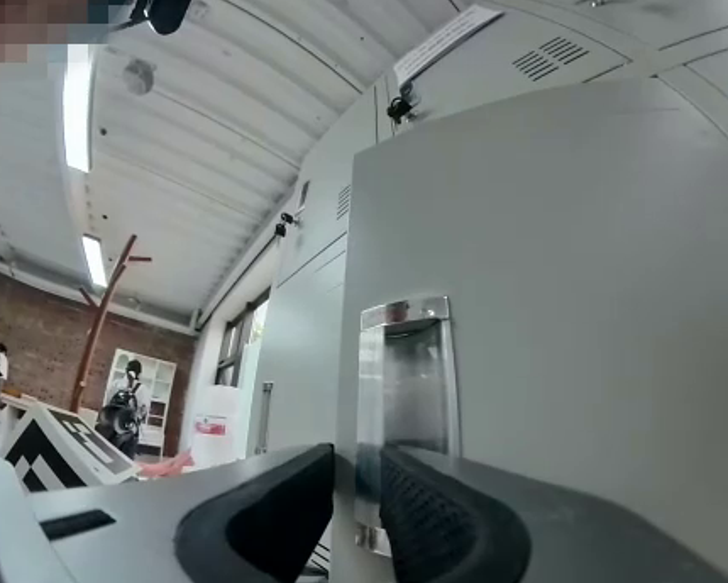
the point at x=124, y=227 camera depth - 219 centimetres.
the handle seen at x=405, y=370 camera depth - 11 centimetres.
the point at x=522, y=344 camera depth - 10 centimetres.
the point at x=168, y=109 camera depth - 130 centimetres.
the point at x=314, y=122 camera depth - 158 centimetres.
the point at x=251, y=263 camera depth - 260 centimetres.
